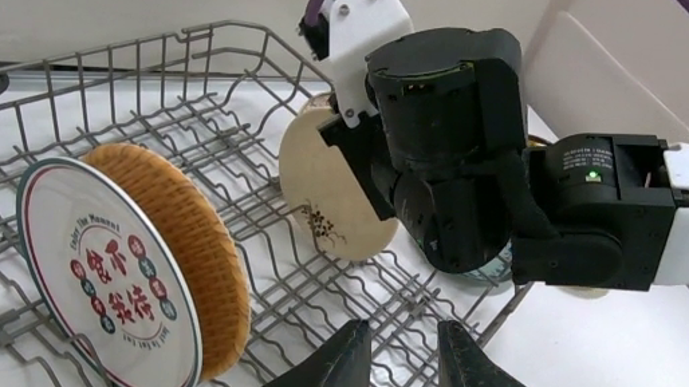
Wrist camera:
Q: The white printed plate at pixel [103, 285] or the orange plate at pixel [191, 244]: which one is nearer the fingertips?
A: The orange plate.
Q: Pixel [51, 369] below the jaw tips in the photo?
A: Yes.
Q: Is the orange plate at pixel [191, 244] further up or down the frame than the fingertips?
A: Up.
